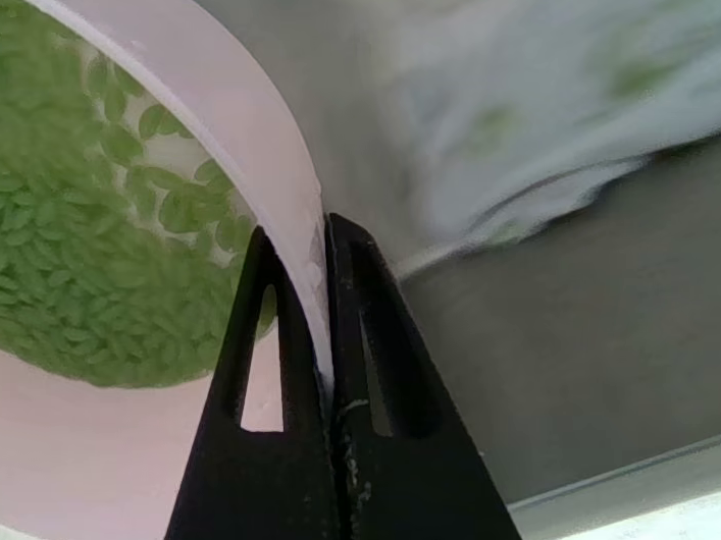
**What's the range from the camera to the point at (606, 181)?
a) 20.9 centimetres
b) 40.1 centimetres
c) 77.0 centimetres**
b

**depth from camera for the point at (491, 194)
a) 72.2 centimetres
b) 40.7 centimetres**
b

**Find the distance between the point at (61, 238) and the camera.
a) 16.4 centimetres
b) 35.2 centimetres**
a

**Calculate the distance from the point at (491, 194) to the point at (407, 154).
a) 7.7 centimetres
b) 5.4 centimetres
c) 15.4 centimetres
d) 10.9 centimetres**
b

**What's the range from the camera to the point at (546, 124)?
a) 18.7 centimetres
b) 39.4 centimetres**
b

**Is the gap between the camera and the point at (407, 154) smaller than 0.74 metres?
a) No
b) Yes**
b

